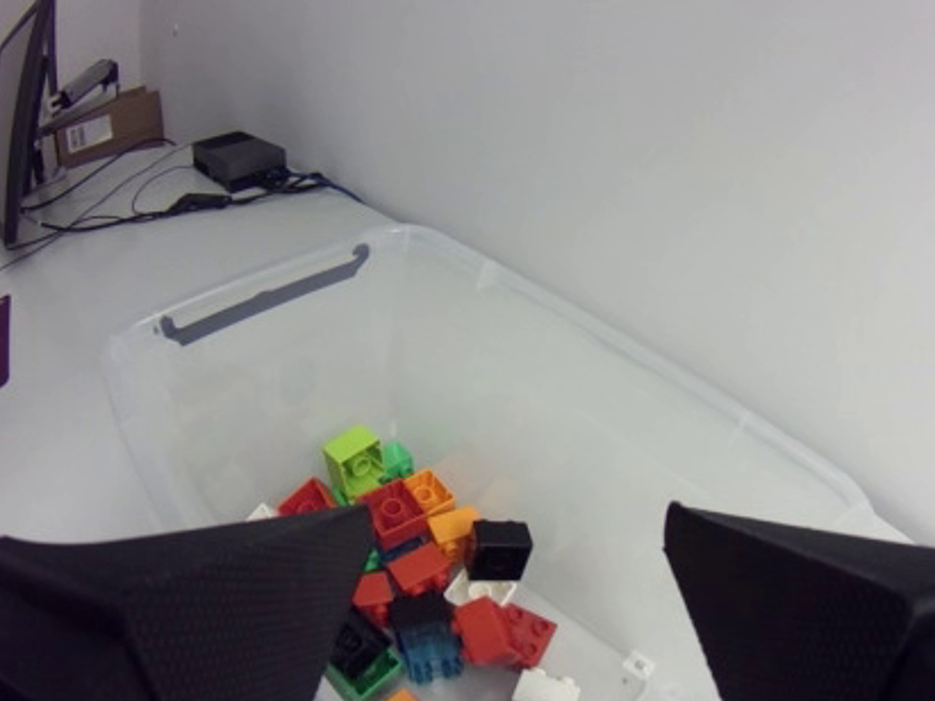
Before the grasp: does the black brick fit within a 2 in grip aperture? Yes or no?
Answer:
yes
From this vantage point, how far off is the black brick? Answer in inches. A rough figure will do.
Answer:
11 in
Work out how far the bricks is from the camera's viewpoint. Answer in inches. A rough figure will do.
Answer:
10 in
